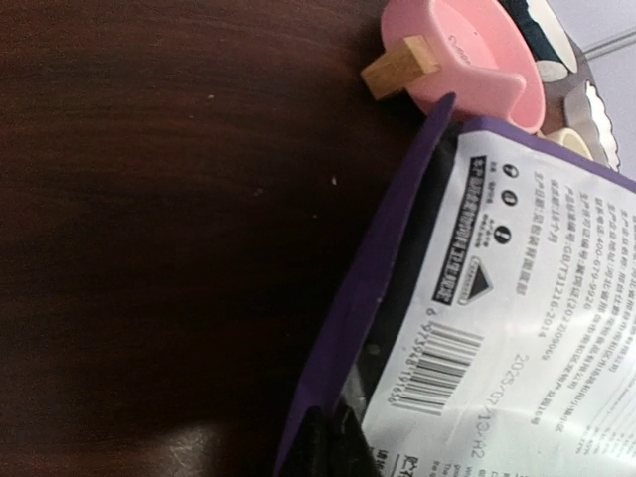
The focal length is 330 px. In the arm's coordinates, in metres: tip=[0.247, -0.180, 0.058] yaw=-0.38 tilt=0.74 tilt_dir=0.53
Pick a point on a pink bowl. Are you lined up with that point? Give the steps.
Pink bowl: pixel (478, 45)
Spot straight below the gripper: (273, 383)
Error right in the image ≈ 0.138 m
Error up in the image ≈ 0.220 m
Image right, in the arm's axes = (cos(yaw), sin(yaw)) = (cos(-0.38), sin(-0.38)) = (0.929, -0.371)
Image up, in the arm's axes = (-sin(yaw), cos(yaw)) = (0.371, 0.929)
Move = error right × image right + error up × image up = 0.138 × (0.929, -0.371) + 0.220 × (0.371, 0.929) = (0.210, 0.153) m
New position = tip + move = (0.247, -0.180) + (0.210, 0.153) = (0.457, -0.027) m
Distance to move = √(0.210² + 0.153²) = 0.260 m
Lined up (within 0.02 m)? 0.260 ≥ 0.02, so no
